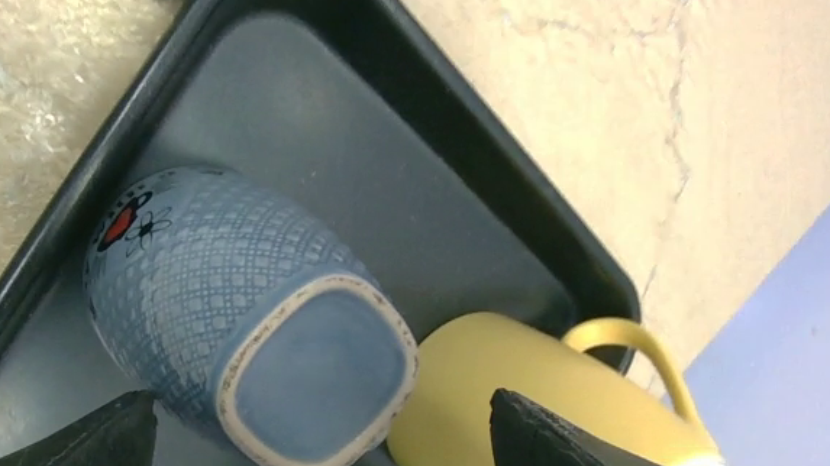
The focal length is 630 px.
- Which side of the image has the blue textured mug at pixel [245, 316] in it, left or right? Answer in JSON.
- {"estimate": "left"}
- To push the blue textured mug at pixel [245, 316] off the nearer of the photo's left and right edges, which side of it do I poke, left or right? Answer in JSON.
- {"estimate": "right"}
